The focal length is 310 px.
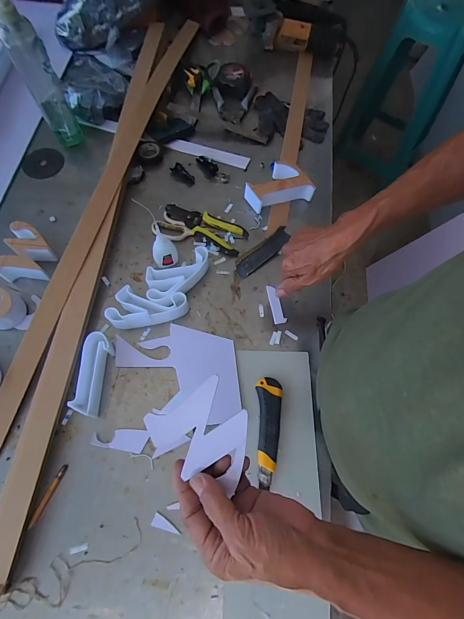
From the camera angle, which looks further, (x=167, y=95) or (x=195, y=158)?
(x=167, y=95)

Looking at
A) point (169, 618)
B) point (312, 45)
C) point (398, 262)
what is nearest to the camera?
point (169, 618)

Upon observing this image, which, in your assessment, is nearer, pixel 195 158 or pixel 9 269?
pixel 9 269

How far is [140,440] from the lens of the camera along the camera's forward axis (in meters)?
0.487

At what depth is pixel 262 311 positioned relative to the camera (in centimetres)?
58.2

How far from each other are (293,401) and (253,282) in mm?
231

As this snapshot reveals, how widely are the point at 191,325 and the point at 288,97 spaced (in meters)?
0.672

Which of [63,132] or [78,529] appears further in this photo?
[63,132]

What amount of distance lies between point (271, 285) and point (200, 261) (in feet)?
0.469

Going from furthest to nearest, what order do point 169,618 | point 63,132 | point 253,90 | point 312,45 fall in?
point 312,45 > point 253,90 > point 63,132 > point 169,618

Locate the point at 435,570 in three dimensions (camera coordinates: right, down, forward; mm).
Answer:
(169, 217, 259)

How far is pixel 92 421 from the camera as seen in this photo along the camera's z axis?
1.652 ft

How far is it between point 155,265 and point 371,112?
176.5cm

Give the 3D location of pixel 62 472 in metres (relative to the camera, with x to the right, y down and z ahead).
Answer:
(-0.256, 0.244, 0.470)

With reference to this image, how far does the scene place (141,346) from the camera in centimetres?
54.9

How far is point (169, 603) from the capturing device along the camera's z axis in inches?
16.35

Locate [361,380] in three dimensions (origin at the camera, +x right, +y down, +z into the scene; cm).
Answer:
(12.9, 7.0, 30.9)

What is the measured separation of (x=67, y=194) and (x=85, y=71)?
1.437ft

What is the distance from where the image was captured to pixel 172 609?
0.413 metres

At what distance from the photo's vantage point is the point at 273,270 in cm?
61.3

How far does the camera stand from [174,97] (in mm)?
804

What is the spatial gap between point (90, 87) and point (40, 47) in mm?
194

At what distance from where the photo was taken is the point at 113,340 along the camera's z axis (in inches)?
21.83
